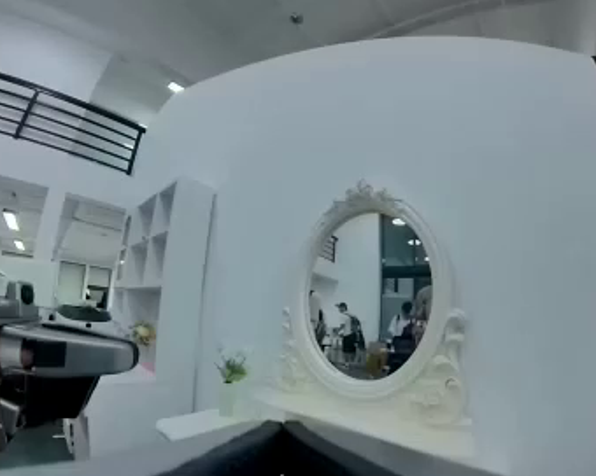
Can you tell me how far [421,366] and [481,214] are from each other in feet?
1.574

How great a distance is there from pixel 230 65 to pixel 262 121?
9.896 ft

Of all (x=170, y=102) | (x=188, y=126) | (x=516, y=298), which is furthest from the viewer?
(x=170, y=102)

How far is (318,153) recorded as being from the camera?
118.5 cm

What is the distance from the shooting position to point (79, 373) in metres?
0.142

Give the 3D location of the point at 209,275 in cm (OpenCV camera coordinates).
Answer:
(-50.1, 20.4, 144.1)

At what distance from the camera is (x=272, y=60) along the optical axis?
1.766 metres

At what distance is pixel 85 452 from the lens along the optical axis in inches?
31.71

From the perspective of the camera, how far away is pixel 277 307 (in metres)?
1.070

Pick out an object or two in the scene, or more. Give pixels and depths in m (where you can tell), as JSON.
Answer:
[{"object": "oval mirror", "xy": [386, 303]}, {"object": "white bench", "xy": [197, 424], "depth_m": 0.699}]

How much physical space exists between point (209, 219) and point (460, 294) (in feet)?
4.495

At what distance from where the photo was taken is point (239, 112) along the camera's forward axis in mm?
1770

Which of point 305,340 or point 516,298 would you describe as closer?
point 516,298

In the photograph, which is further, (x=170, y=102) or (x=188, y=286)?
(x=170, y=102)

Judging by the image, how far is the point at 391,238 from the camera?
2.895 feet

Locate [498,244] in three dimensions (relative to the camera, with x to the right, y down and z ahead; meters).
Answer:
(0.568, -0.003, 0.663)

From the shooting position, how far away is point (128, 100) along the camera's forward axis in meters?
3.471

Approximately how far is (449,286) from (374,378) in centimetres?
37.1
